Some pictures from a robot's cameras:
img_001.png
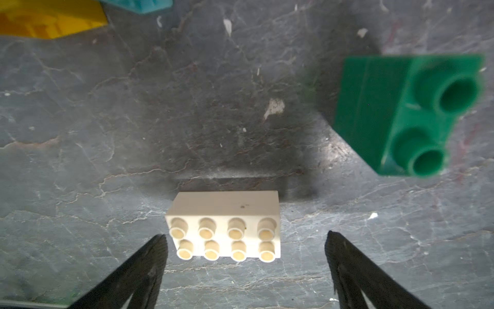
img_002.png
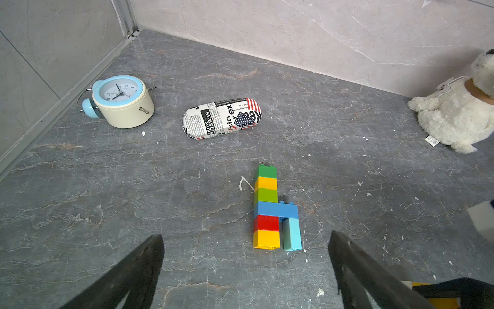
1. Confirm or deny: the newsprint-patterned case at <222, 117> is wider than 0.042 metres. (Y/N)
Y
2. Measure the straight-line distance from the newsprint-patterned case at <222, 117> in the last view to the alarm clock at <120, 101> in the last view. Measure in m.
0.169 metres
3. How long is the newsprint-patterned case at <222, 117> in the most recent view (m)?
0.160 metres
